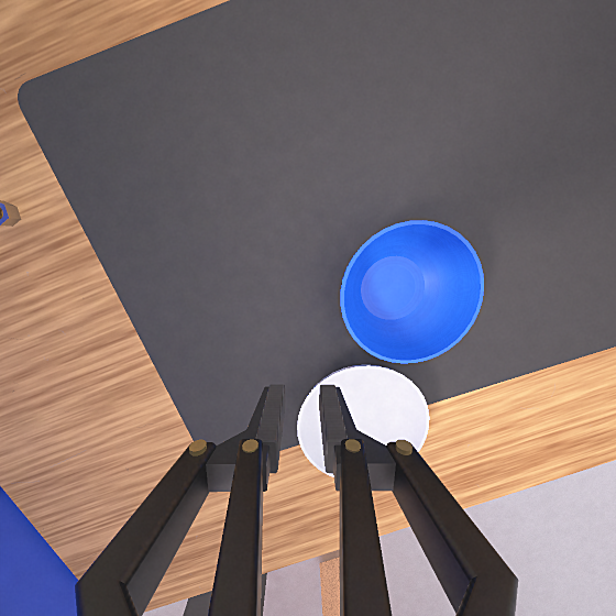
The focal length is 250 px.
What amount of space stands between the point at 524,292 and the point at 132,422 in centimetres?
45.0

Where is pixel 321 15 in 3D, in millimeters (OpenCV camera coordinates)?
(11, -239, 202)

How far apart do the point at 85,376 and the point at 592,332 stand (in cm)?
55.3

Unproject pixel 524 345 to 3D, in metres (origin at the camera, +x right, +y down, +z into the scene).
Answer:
(0.238, 0.042, 0.272)

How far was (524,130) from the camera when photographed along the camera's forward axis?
22.5 centimetres

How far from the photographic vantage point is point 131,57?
0.204 m

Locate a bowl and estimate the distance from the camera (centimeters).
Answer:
(411, 292), 25.1 centimeters

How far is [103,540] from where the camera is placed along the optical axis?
12.38 inches

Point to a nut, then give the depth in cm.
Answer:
(9, 213), 22.0 cm

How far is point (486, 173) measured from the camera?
9.12 inches

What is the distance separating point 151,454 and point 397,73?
1.517ft

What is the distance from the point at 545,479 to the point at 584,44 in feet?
1.506

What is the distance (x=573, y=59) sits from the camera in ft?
0.701

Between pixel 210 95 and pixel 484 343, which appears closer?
pixel 210 95

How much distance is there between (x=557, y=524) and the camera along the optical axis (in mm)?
1417

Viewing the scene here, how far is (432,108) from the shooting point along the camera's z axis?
219 mm

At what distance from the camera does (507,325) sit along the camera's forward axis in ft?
0.872

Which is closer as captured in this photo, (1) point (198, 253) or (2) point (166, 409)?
(1) point (198, 253)
